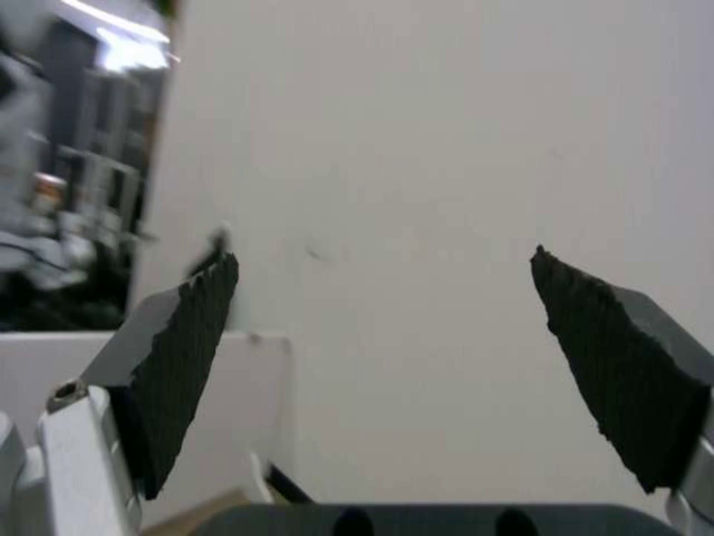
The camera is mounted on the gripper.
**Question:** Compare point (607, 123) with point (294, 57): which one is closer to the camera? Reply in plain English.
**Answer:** In the comparison between point (607, 123) and point (294, 57), the closer to the camera is point (607, 123).

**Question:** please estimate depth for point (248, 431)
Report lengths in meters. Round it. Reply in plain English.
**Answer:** Point (248, 431) is at a depth of 1.2 m.

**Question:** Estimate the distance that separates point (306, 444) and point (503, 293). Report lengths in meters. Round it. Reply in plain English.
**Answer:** A straight line from point (306, 444) to point (503, 293) would be 0.8 m long.

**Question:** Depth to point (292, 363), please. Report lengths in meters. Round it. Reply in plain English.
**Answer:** Seen from the camera, point (292, 363) lies at a depth of 1.3 m.

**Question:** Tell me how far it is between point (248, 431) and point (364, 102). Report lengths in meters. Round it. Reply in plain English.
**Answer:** From point (248, 431) to point (364, 102) it is 0.9 m.

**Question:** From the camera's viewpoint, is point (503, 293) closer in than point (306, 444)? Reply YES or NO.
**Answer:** YES

